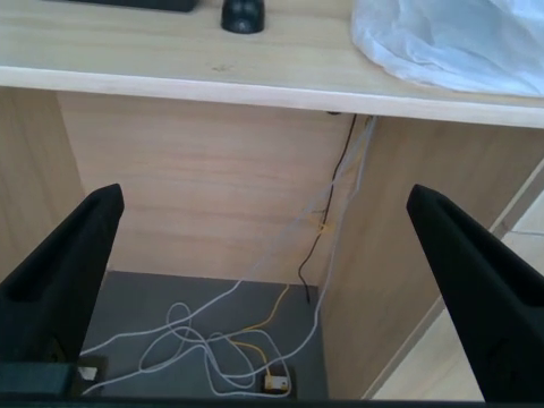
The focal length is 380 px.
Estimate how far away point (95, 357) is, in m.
1.095
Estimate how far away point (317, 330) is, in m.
1.162
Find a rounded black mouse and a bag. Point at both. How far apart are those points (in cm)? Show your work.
Rounded black mouse: at (247, 24), depth ≈ 39.9 cm
Bag: at (511, 47), depth ≈ 29.6 cm
Difference in the image plane ≈ 21.8 cm
Depth difference = 39.9 − 29.6 = 10.3 cm
Distance = √(difference in the image plane² + depth difference²) = √(21.8² + 10.3²) = 24.1 cm
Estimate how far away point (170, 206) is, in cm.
106.9
